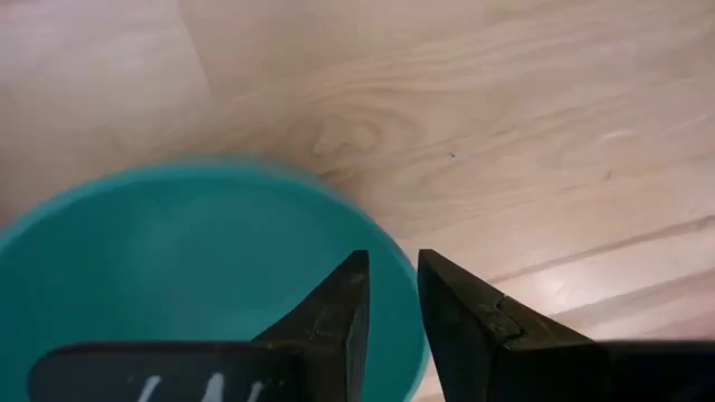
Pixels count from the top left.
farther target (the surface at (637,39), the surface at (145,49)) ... The surface at (637,39)
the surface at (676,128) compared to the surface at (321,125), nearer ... The surface at (321,125)
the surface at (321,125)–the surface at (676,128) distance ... 19.0 cm
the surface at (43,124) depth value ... 14.5 cm
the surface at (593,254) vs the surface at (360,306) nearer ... The surface at (360,306)
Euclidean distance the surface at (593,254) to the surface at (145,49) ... 26.1 cm
